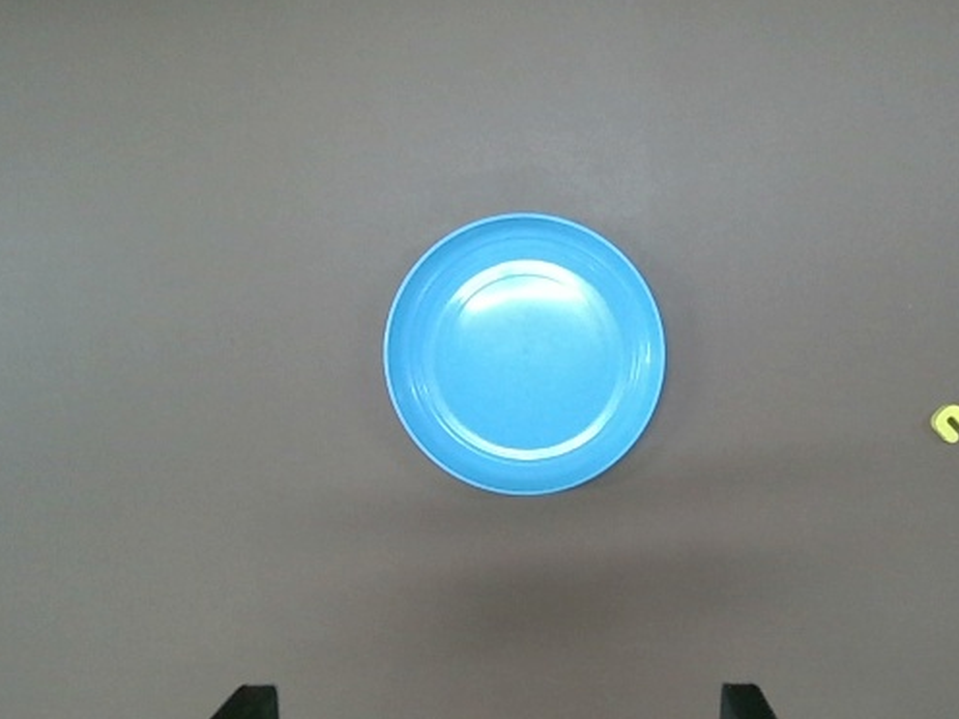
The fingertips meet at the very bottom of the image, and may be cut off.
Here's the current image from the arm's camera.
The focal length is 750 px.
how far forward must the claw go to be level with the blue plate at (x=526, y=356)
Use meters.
0.39
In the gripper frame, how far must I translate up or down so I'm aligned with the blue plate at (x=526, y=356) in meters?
0.07 up
